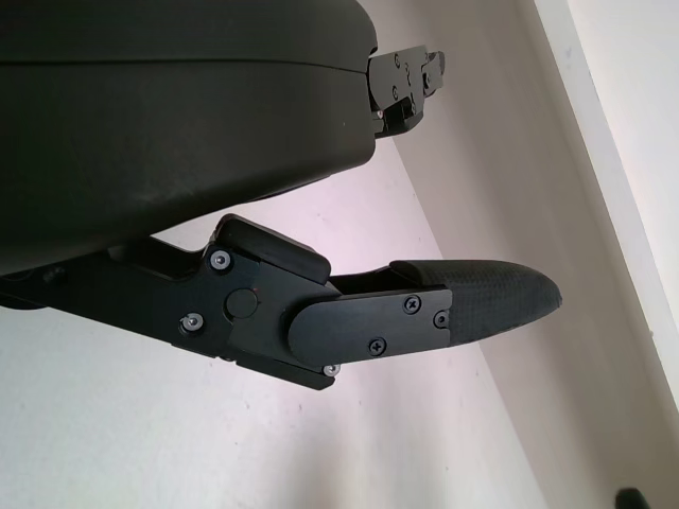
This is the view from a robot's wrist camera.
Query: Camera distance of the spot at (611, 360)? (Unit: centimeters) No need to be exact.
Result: 54 centimeters, roughly.
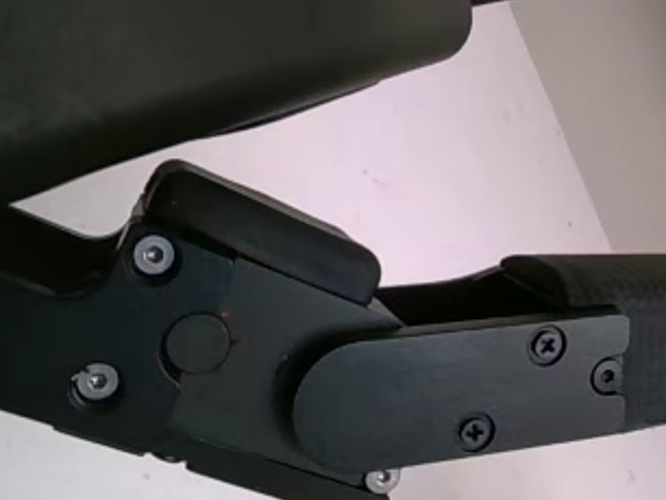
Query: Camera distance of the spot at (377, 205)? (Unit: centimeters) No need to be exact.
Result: 32 centimeters, roughly.
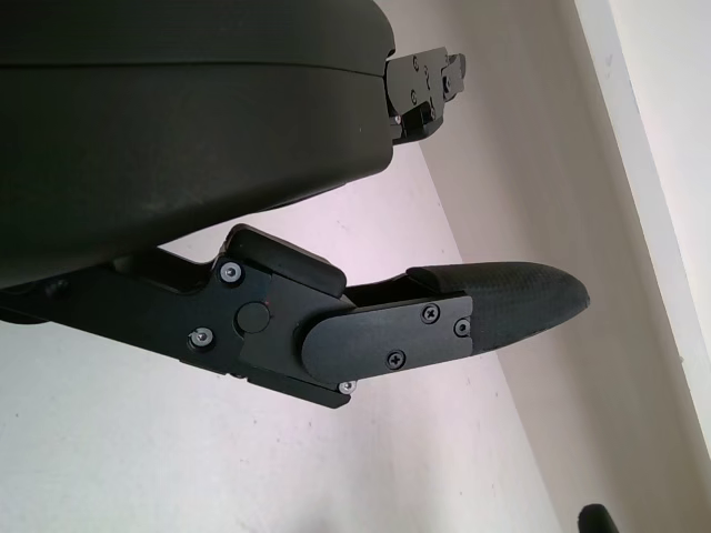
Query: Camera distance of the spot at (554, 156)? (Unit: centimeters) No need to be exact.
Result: 49 centimeters, roughly.
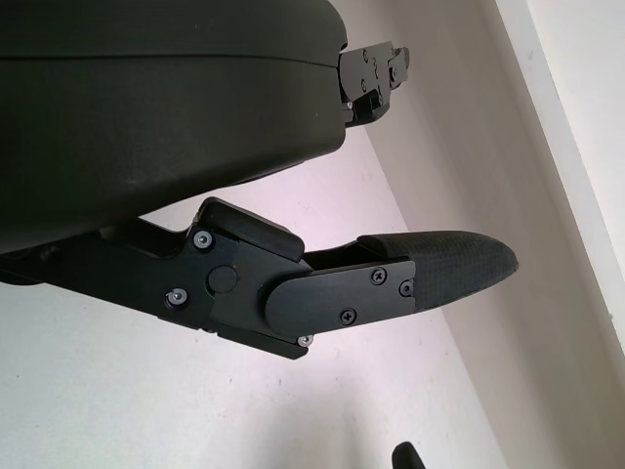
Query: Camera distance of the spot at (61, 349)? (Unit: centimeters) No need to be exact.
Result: 14 centimeters, roughly.
